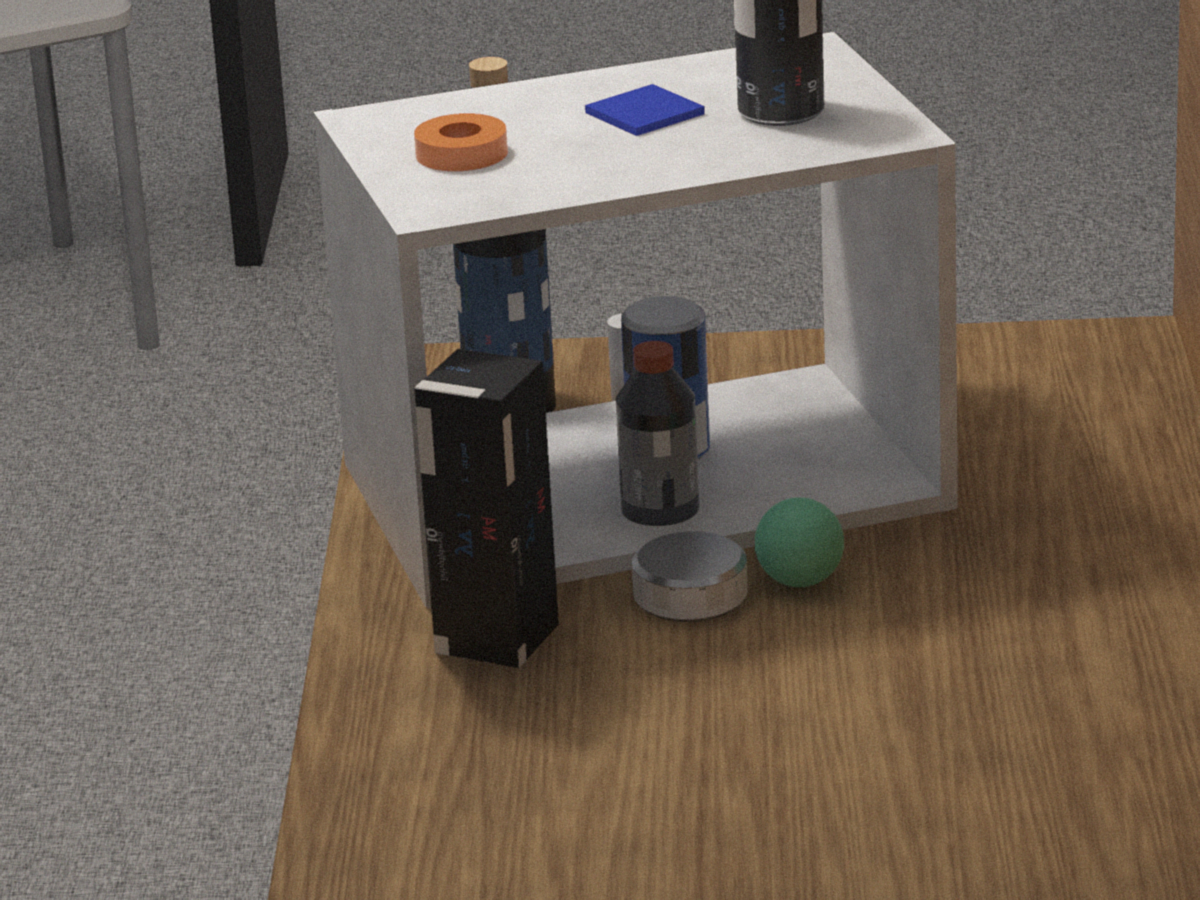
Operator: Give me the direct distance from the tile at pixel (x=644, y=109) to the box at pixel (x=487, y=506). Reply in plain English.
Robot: Measured in 3D, the distance from the tile at pixel (x=644, y=109) to the box at pixel (x=487, y=506) is 0.37 m.
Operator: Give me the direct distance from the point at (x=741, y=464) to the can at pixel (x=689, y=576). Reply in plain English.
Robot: Measured in 3D, the distance from the point at (x=741, y=464) to the can at pixel (x=689, y=576) is 0.23 m.
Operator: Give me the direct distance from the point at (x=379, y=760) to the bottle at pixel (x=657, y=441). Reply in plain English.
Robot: Measured in 3D, the distance from the point at (x=379, y=760) to the bottle at pixel (x=657, y=441) is 0.38 m.
